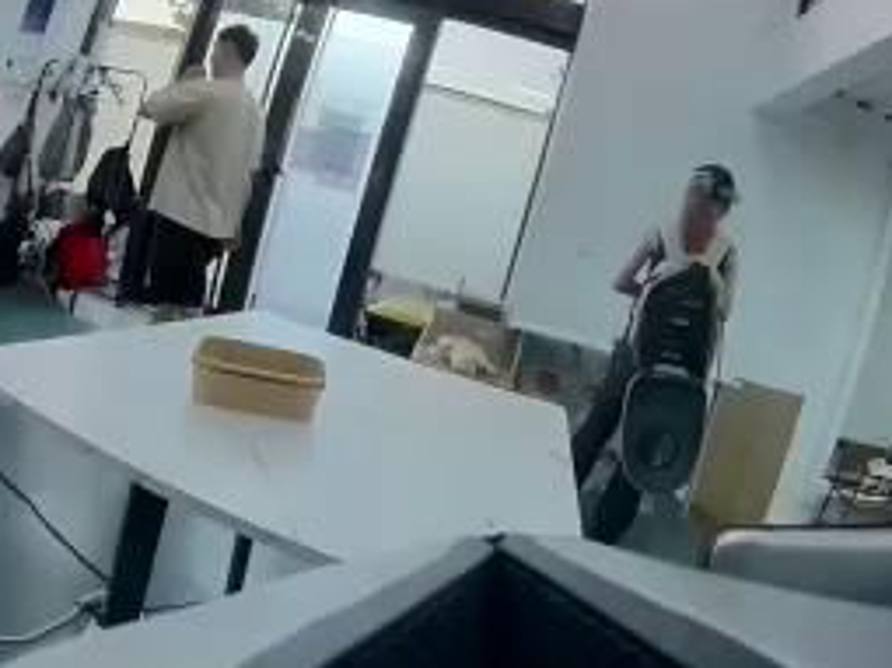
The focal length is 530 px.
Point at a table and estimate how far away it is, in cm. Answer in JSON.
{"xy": [397, 477], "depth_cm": 54.2}
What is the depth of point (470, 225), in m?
3.260
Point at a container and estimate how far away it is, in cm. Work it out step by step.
Location: (260, 379)
Endpoints: (195, 367), (318, 392)
Size in the image = √((318 - 195)² + (392 - 367)²) = 126 px
True size ≈ 14.5 cm
Distance = focal length × true size / size in the image = 530 × 14.5 / 126 = 61.0 cm
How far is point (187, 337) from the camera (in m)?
0.776
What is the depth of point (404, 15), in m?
3.235
